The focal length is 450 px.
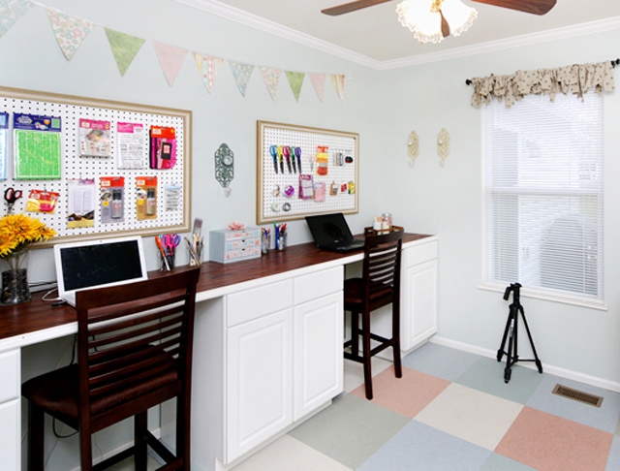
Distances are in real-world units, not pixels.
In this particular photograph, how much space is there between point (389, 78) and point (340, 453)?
117 inches

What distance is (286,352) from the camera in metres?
2.33

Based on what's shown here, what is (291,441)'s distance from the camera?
2379mm

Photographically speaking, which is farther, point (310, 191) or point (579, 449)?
point (310, 191)

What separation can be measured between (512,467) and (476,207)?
1897 mm

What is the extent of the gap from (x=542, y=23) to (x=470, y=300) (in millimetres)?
2010

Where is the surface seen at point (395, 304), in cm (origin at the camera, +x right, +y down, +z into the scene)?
(58, 47, 304)

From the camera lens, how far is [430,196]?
3713 mm

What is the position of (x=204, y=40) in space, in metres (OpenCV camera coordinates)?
(-0.58, -1.08, 2.50)

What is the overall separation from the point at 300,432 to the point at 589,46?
302 cm

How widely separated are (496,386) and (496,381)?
0.24 feet

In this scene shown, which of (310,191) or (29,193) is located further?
(310,191)

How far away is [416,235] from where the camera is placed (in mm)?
3615

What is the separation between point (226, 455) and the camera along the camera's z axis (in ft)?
6.73

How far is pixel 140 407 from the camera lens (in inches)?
65.7

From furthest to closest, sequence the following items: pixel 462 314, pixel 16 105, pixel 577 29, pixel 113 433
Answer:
pixel 462 314, pixel 577 29, pixel 113 433, pixel 16 105

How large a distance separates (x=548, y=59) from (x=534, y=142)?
564 millimetres

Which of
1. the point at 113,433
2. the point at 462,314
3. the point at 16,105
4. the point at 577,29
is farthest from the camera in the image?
the point at 462,314

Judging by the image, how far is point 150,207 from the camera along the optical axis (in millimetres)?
2309

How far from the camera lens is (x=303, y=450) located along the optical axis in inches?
90.7

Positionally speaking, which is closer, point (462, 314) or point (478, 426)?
point (478, 426)

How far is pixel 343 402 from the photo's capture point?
278 centimetres

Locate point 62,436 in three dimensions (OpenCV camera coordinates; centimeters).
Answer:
(-113, 92, 206)
